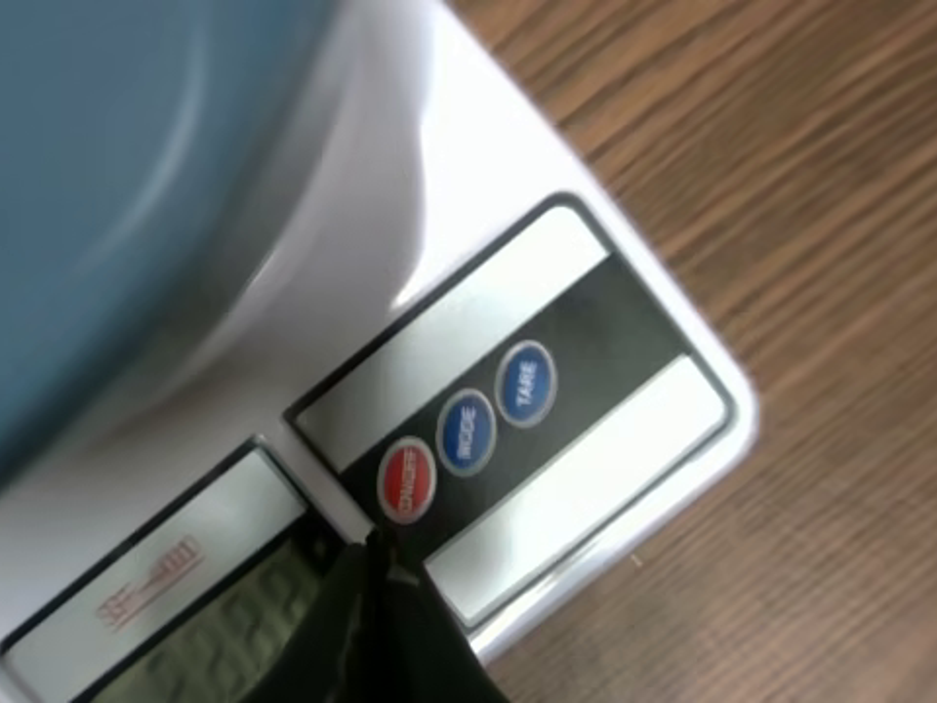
Estimate the button at column 469, row 422's real width, not how big it looks in the image. Answer in centimeters.

Roughly 1.1 cm.

How much length does the button at column 469, row 422 have? Answer in centimeters.

Roughly 1.6 cm.

Find the real distance, not the image one, between the scale at column 459, row 383 and the button at column 469, row 422. Answer in centimeters.

Roughly 0.8 cm.

Report the depth value at the scale. Answer in centimeters.

Roughly 11.8 cm.

depth of the button at column 469, row 422
Answer in centimeters.

Roughly 11.9 cm.

